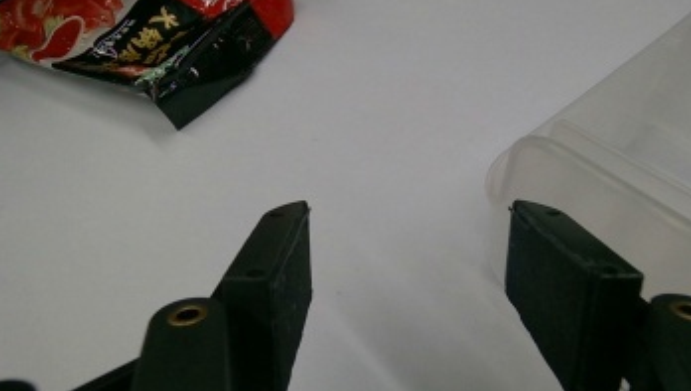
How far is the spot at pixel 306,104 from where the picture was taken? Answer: The camera is 0.269 m from the spot at pixel 306,104.
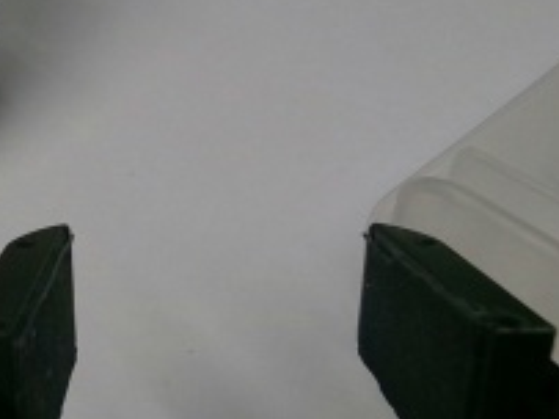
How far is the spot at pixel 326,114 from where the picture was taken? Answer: The camera is 0.270 m from the spot at pixel 326,114.
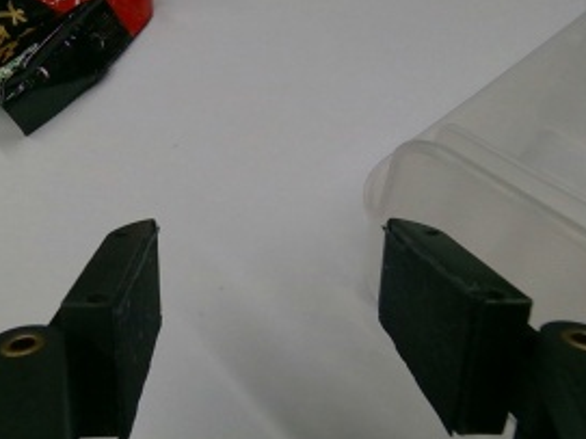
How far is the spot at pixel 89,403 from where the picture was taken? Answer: The camera is 0.068 m from the spot at pixel 89,403.
